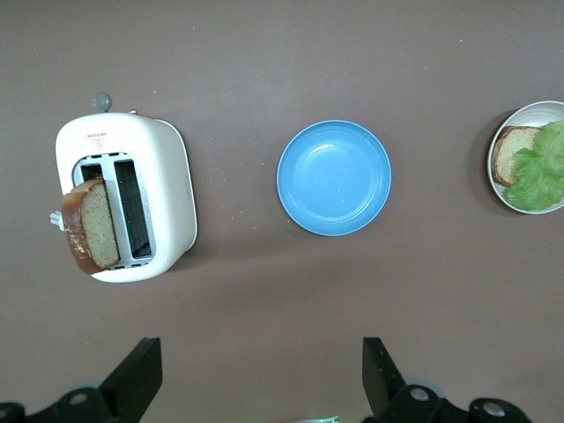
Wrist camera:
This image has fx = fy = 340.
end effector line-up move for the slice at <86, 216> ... left by 215 mm and up by 42 mm
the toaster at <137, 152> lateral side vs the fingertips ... left
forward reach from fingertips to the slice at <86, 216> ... 224 mm
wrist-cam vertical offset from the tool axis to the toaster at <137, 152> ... up by 118 mm
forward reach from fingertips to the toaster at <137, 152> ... 277 mm
